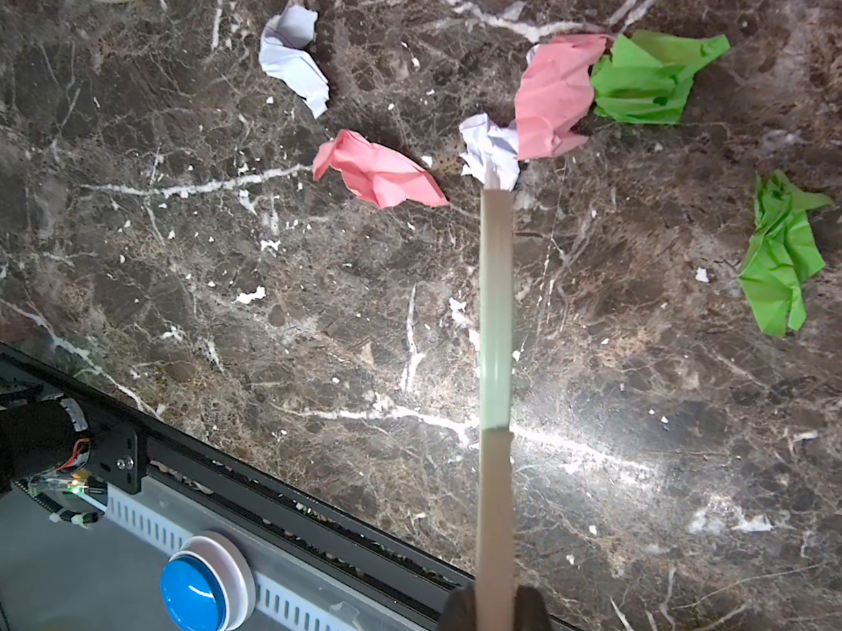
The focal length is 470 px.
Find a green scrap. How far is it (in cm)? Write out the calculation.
Location: (781, 261)
Edge pixels: (769, 335), (797, 187)
Span in the image = sqrt((797 - 769)^2 + (335 - 187)^2) = 151 px
Physical span ≈ 6.8 cm
Depth = focal length * physical span / span in the image = 470 * 6.8 / 151 = 21.2 cm
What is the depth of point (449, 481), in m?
0.330
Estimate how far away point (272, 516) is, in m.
0.402
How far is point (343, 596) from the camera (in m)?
0.380
